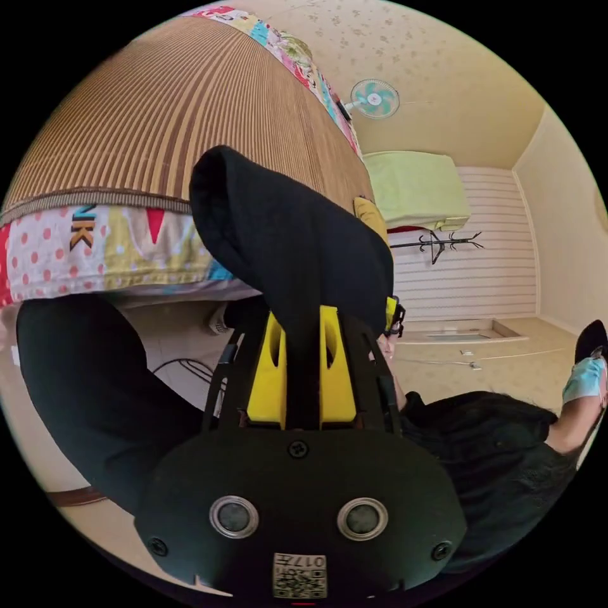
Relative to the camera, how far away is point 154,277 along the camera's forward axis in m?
0.138

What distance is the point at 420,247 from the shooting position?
2.032 m

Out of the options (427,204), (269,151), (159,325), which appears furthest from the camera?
(427,204)

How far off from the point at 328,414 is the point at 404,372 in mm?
1387

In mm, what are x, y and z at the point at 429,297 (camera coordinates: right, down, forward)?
(1802, -192, 2286)

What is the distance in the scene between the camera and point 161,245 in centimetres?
12.8

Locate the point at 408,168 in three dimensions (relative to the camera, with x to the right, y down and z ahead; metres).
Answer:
(1.247, -1.758, 1.573)

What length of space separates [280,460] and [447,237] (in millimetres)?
2829

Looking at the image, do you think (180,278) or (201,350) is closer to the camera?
(180,278)

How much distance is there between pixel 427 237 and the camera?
1.980m

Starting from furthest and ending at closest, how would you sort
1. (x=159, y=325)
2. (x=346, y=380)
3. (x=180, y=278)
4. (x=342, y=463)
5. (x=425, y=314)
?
1. (x=425, y=314)
2. (x=159, y=325)
3. (x=180, y=278)
4. (x=346, y=380)
5. (x=342, y=463)

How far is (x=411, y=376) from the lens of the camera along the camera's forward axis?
1099 millimetres

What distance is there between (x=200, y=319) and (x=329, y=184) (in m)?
0.767

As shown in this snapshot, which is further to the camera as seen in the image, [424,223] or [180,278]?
[424,223]

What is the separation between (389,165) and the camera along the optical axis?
1657 mm

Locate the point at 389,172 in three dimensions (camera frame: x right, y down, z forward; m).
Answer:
(1.023, -1.709, 1.683)

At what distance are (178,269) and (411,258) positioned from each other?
108.20 inches

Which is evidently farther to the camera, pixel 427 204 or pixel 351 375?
pixel 427 204

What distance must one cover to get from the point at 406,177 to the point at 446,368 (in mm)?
2151

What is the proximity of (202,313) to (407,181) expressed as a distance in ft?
8.177

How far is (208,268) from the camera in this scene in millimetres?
188

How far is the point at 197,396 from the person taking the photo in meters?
0.705

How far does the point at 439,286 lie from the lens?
215.8 centimetres
